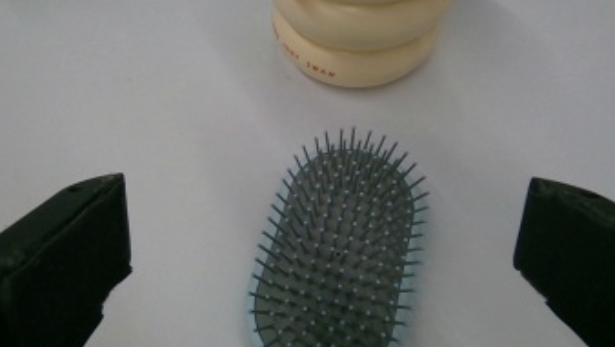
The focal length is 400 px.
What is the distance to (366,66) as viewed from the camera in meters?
0.217

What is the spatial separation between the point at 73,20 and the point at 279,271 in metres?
0.238

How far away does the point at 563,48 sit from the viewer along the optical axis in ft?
0.836

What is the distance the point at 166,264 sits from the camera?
204 millimetres

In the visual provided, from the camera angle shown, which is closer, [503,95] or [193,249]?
[193,249]

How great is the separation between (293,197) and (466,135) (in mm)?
109

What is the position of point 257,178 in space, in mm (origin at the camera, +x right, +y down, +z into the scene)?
(-29, 3, 223)

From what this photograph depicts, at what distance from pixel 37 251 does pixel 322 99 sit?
0.653 feet

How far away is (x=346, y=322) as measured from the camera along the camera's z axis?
0.170 metres

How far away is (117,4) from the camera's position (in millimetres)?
276

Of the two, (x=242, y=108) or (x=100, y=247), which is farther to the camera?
(x=242, y=108)

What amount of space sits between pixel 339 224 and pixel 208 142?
96mm

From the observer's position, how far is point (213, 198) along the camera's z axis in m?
0.218

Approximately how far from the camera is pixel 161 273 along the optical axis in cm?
20.2

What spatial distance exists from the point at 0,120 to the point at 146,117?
0.096 meters

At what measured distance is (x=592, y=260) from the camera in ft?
0.230

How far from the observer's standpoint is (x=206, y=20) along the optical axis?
0.881 ft

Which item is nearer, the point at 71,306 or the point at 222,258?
the point at 71,306

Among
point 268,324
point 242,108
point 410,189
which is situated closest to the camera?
point 268,324

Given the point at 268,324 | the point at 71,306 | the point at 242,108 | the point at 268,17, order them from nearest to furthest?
1. the point at 71,306
2. the point at 268,324
3. the point at 242,108
4. the point at 268,17

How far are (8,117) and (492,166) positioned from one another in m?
0.296

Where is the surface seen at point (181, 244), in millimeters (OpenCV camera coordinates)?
(-67, 38, 208)

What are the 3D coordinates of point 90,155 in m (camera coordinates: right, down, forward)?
(-0.131, -0.011, 0.228)
